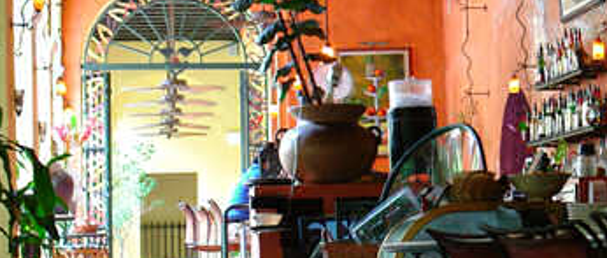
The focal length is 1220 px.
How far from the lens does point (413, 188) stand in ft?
15.7

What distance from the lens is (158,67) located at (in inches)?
592

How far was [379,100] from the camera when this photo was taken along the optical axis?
15094mm

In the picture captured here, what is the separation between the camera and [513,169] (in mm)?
12629

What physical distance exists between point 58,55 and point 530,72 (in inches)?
209

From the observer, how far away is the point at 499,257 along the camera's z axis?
3137 millimetres

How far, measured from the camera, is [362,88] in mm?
15089

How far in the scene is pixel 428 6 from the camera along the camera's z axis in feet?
50.9

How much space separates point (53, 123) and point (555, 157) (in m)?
5.05

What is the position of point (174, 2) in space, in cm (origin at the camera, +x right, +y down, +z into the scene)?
(-159, -156, 1518)

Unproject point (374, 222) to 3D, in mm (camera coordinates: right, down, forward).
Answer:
(305, 399, 5210)

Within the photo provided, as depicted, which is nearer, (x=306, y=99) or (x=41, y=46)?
(x=306, y=99)

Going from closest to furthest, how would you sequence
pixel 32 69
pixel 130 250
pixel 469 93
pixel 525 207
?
pixel 525 207, pixel 32 69, pixel 469 93, pixel 130 250

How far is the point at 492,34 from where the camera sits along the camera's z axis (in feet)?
44.0

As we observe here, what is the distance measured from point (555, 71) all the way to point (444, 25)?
4.69 meters

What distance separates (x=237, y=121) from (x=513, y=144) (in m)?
8.79

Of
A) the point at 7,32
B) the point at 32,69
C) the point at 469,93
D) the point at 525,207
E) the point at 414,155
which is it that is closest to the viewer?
the point at 525,207

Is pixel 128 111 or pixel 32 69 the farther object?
pixel 128 111

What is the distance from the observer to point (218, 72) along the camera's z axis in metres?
21.4

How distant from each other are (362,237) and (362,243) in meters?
0.04

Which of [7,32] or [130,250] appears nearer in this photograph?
[7,32]

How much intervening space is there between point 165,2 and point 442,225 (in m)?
11.6

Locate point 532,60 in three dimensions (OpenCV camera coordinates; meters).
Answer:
(2.27, -0.68, 12.01)
